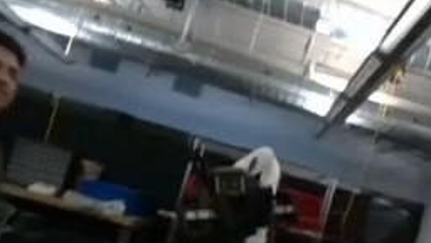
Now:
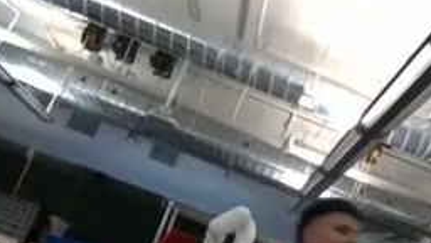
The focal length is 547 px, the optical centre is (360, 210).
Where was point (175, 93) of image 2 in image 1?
[190, 27]
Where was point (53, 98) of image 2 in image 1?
[69, 40]
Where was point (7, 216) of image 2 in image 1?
[42, 164]
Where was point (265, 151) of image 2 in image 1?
[286, 78]
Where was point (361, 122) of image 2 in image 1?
[380, 46]
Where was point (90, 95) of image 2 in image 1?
[105, 33]
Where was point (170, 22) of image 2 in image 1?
out of view
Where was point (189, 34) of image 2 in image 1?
out of view
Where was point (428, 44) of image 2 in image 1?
out of view
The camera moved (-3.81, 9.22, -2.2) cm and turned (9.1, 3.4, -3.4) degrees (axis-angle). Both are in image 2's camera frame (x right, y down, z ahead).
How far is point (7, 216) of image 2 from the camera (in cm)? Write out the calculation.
Same point in image 1: (42, 164)
Lens distortion: too large to triangulate
Estimated depth: about 362.8 cm
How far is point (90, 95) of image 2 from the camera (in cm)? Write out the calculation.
Same point in image 1: (105, 33)
Lens distortion: small
With the camera's turn undone = (105, 33) rotated by (-9.1, -3.4, 3.4) degrees = (84, 106)
Parallax in y = 106 - 95 = 11 px
Pixels from centre = 106 - 210 = -104 px
Depth = (focal length * move down - pixels from centre * move ahead) / parallax = (547 * 9.22 - (-104) * (-2.2)) / 11 = (5043.34 - 228.8) / 11 = 4814.54 / 11 = 437.7 cm
